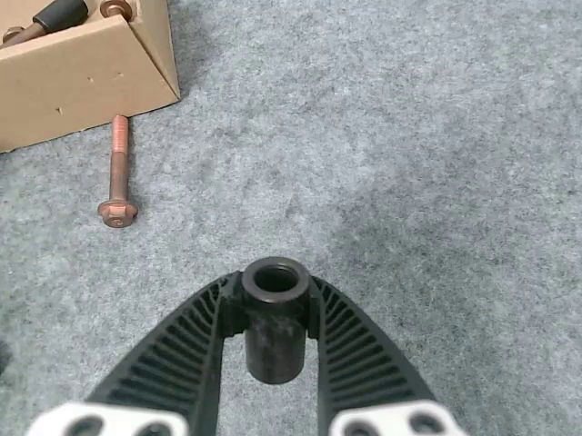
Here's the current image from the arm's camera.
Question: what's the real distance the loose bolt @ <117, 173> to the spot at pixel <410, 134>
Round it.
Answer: They're about 17 cm apart.

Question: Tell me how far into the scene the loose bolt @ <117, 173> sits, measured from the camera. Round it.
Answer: Depth: 24 cm.

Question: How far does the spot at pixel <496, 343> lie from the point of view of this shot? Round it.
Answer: About 19 cm.

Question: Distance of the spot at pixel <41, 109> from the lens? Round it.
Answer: Roughly 24 cm.

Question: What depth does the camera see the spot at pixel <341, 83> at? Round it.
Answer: About 25 cm from the camera.

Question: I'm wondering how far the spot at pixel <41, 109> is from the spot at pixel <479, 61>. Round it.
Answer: Looks like 26 cm.

